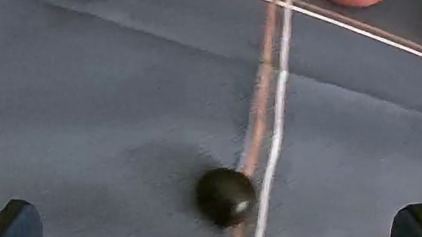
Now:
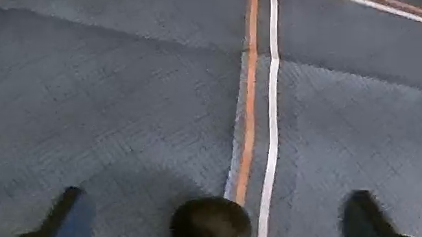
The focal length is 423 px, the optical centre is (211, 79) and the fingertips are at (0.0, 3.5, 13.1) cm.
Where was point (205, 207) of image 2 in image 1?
[224, 174]
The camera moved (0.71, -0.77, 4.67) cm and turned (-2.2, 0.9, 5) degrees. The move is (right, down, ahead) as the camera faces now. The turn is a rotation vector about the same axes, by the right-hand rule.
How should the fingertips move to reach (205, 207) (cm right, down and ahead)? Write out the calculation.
Same point in image 1: (224, 174)
Lens distortion: small
With the camera's turn undone = (224, 174) rotated by (2.2, -0.9, -5) degrees = (225, 156)
Parallax in y = 156 - 207 = -51 px
Pixels from centre = 156 - 79 = 77 px
Depth = (focal length * move down - pixels from centre * move ahead) / parallax = (423 * (-0.77) - 77 * 4.67) / (-51) = (-325.71 - 359.59) / (-51) = -685.3 / (-51) = 13.4 cm
Right of the camera ~ -0.2 cm
Down from the camera ~ 4.3 cm
Offset = (right, down, depth) - fingertips = (-0.2, 4.3, 13.4) - (0.0, 3.5, 13.1) = (-0.2, 0.8, 0.3) cm
Between the fingers? yes
